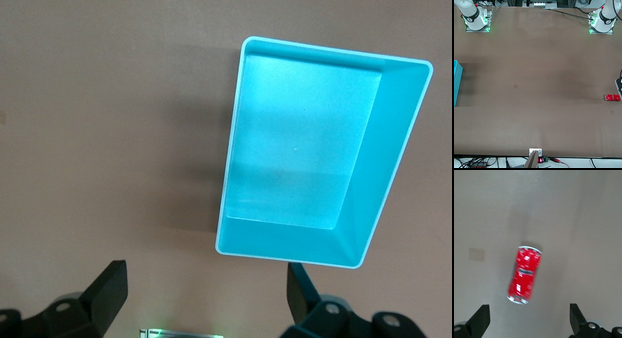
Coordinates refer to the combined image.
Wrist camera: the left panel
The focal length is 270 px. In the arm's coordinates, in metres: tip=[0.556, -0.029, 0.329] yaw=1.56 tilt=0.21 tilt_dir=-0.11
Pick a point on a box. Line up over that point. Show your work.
Box: pixel (393, 169)
Going straight down, the gripper lands at: (223, 144)
Offset right in the image: about 0.243 m
Offset up in the image: about -0.014 m
Image right, in the arm's axes = (cos(yaw), sin(yaw)) = (cos(1.56), sin(1.56)) = (0.011, 1.000)
Image up, in the arm's axes = (-sin(yaw), cos(yaw)) = (-1.000, 0.011)
Move = offset right * image right + offset up * image up = 0.243 * (0.011, 1.000) + (-0.014) * (-1.000, 0.011) = (0.017, 0.243) m
New position = tip + move = (0.556, -0.029) + (0.017, 0.243) = (0.573, 0.214) m
Distance to move = sqrt(0.017^2 + 0.243^2) = 0.244 m
Lined up before the move (within 0.02 m)? 0.244 >= 0.02, so no
